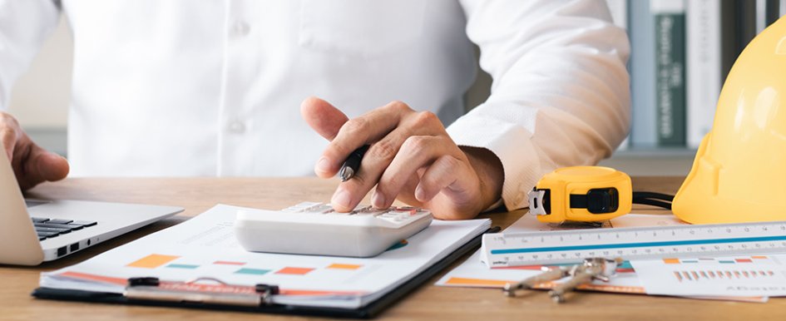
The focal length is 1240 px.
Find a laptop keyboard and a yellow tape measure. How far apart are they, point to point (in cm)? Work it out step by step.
Laptop keyboard: pixel (58, 226), depth ≈ 101.8 cm
Yellow tape measure: pixel (581, 195), depth ≈ 101.0 cm
Gap in the image plane ≈ 42.8 cm
Depth gap = 101.8 - 101.0 = 0.8 cm
Distance = √(gap in the image plane² + depth gap²) = √(42.8² + 0.8²) = 42.8 cm
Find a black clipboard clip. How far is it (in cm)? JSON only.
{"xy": [200, 292], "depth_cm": 81.3}
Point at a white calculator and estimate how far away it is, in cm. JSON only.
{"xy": [328, 229], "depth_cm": 89.0}
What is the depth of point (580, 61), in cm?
135.8
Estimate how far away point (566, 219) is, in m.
1.020
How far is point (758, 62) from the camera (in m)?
1.001
